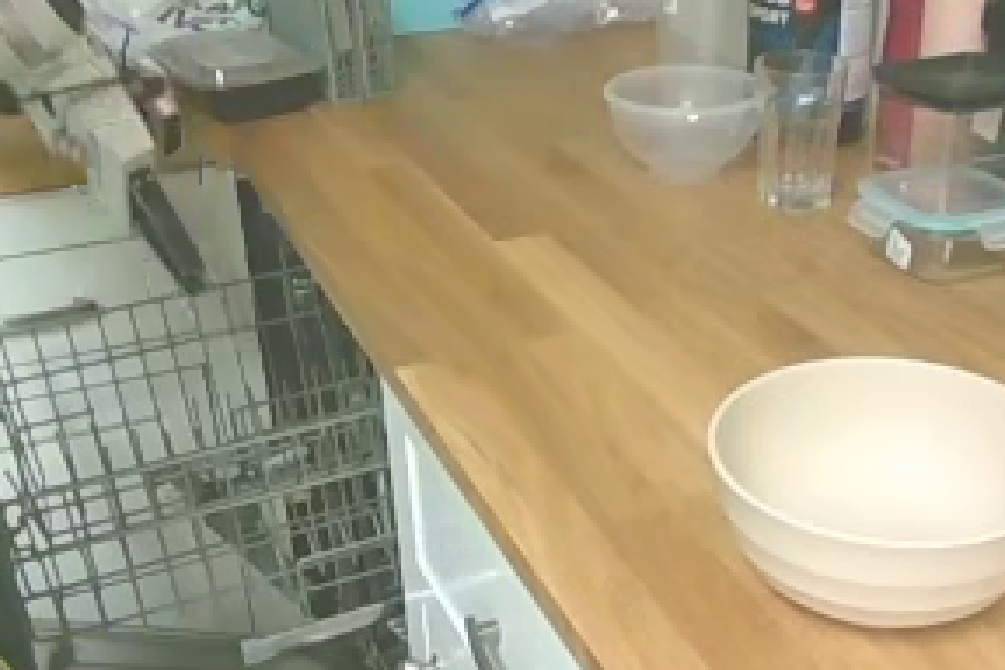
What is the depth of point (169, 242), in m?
1.230
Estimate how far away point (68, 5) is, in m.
1.176
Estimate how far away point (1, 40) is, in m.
1.151
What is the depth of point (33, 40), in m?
1.166
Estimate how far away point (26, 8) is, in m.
1.148
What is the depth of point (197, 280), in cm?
128.8
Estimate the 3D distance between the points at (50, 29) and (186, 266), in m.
0.232
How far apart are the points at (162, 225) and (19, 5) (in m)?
0.216
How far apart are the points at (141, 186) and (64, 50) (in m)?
0.144
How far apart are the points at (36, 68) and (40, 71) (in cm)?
0.4
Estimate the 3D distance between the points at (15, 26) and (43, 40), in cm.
2.7
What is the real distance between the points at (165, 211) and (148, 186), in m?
0.026
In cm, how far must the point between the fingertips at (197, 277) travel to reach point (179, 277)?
2.9
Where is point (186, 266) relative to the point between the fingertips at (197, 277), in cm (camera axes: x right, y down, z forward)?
0.1, -0.7, -3.1
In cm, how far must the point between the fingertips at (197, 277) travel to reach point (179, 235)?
4.7
